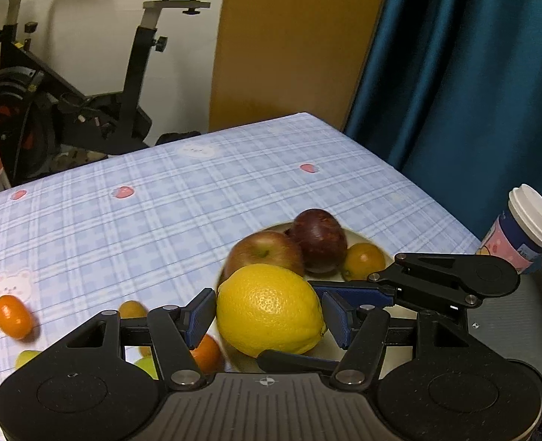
* **true distance pixel (85,349) to pixel (403,259):** 16.7 cm
* **shallower of pixel (403,259) and pixel (242,133):** pixel (403,259)
* **sensor-to-pixel (295,23) distance:** 44.5 cm
* **camera-to-pixel (85,349) distance:** 6.1 cm
* **pixel (34,251)-pixel (441,40) closer to camera:** pixel (34,251)
* **distance from camera to pixel (404,206):** 39.9 cm
